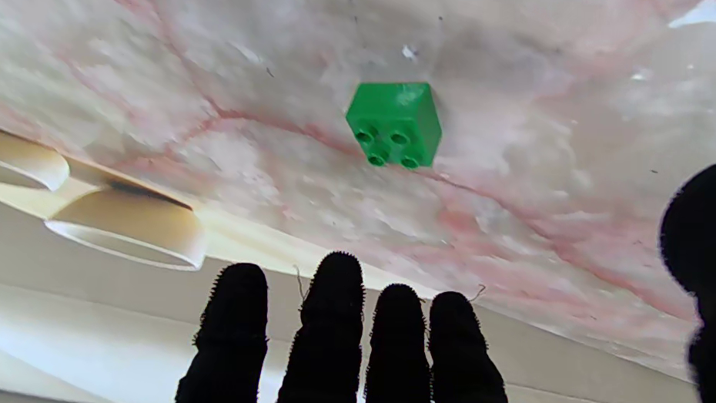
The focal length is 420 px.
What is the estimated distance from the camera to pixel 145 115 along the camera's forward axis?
0.291 metres

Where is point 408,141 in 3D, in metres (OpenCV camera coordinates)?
(0.021, -0.025, 0.175)

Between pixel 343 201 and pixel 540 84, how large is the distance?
17.0 cm

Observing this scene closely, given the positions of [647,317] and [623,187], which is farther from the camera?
[647,317]

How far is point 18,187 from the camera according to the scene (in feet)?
1.297

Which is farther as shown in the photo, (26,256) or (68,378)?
(26,256)

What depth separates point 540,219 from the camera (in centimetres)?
22.8

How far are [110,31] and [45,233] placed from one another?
0.236 metres

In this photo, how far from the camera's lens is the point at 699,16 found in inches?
4.40

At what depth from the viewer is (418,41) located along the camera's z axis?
0.515 ft

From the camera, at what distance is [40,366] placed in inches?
12.38

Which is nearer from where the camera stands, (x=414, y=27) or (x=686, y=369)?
(x=414, y=27)

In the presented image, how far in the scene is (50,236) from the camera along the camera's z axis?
374mm

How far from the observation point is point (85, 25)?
0.745 feet

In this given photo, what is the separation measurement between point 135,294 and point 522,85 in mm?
332

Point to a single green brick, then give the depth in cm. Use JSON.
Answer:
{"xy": [395, 122], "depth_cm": 17.1}

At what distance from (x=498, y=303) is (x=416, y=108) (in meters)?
0.260

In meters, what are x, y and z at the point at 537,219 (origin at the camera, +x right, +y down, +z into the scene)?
(0.101, 0.010, 0.229)
